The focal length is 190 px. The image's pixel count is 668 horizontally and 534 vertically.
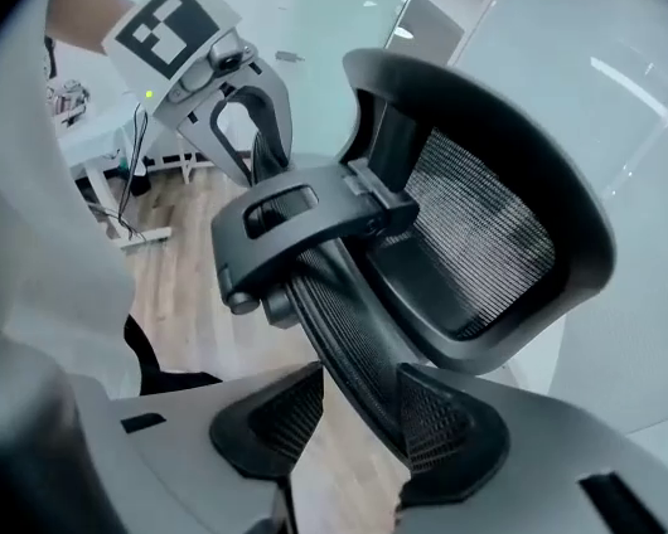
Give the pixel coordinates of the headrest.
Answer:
(484, 237)

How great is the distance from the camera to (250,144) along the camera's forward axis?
1.396 metres

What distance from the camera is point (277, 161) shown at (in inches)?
7.78

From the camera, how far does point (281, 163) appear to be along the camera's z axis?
0.649 ft

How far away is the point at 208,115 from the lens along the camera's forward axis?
0.129 metres

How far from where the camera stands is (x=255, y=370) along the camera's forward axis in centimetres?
72.6
